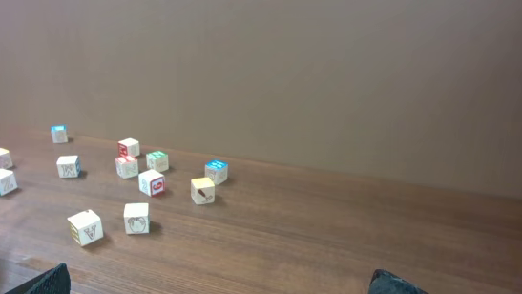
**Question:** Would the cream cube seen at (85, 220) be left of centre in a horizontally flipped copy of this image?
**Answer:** no

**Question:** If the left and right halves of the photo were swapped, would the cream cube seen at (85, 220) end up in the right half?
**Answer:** yes

